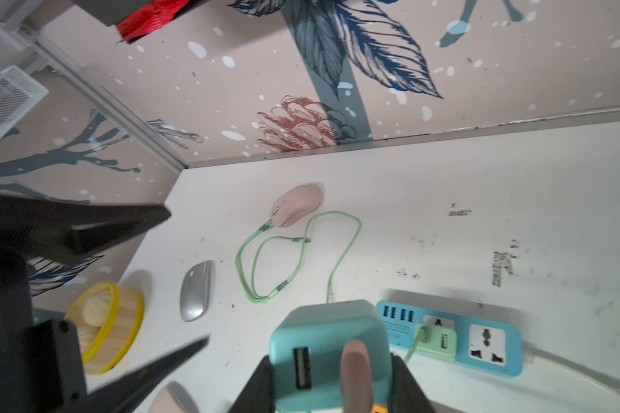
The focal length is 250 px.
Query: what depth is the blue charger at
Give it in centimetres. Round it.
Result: 8 cm
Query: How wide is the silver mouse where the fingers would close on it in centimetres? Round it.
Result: 6 cm
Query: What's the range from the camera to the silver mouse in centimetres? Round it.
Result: 51 cm
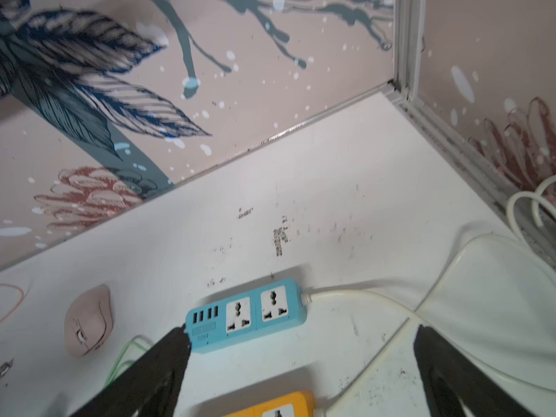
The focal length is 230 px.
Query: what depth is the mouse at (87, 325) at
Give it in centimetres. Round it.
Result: 36 cm
